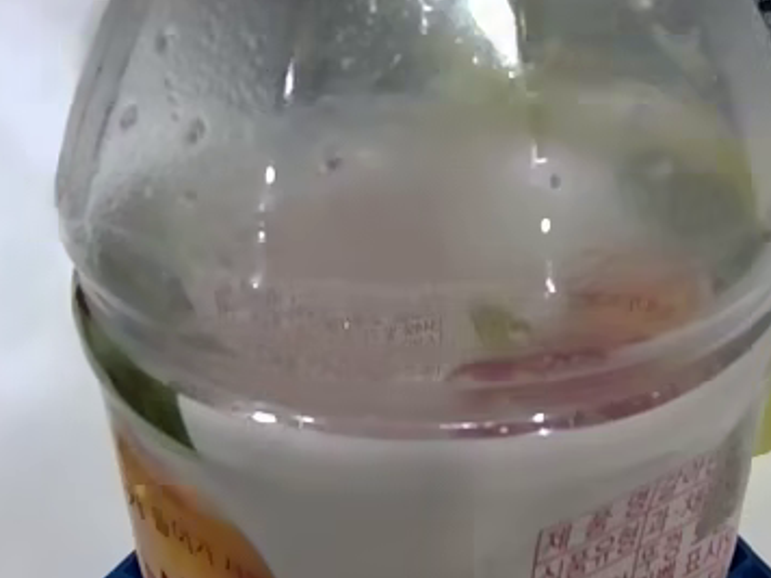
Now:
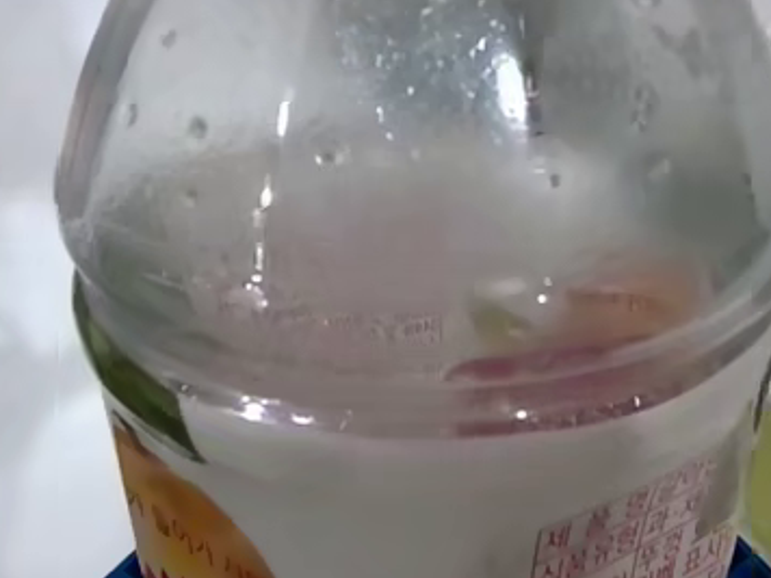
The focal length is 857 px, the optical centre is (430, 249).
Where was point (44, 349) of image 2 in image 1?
out of view
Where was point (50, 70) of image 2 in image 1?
out of view
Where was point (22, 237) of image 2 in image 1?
out of view
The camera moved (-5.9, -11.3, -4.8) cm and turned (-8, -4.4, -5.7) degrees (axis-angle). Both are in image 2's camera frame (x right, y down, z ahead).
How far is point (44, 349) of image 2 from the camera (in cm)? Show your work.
Match in image 1: out of view, so can't triangulate
Depth ~ 55.1 cm
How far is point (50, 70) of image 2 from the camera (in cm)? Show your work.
Match in image 1: out of view, so can't triangulate
Depth ~ 68.5 cm
